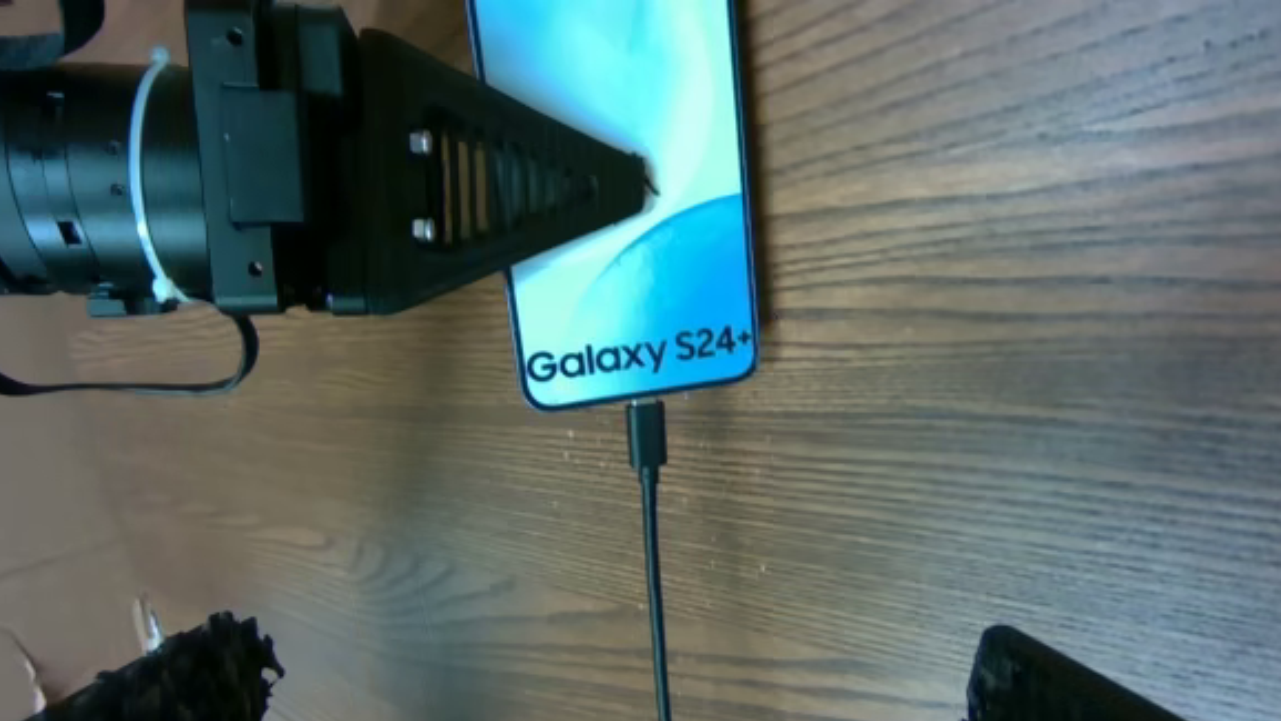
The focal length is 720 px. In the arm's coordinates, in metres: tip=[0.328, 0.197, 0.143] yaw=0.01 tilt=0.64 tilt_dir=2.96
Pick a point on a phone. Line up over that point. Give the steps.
Phone: pixel (634, 300)
Going straight down, the gripper lands at: (934, 387)
Gap right in the image ≈ -0.077 m
Gap up in the image ≈ 0.024 m
Image right, in the arm's axes = (cos(yaw), sin(yaw)) = (cos(0.01), sin(0.01)) = (1.000, 0.010)
Image up, in the arm's axes = (-sin(yaw), cos(yaw)) = (-0.010, 1.000)
Move = gap right · image right + gap up · image up = -0.077 · (1.000, 0.010) + 0.024 · (-0.010, 1.000) = (-0.077, 0.023) m
New position = tip + move = (0.328, 0.197) + (-0.077, 0.023) = (0.251, 0.220) m
Distance to move = √((-0.077)² + 0.023²) = 0.080 m
Already lined up (within 0.02 m)? 0.080 ≥ 0.02, so no
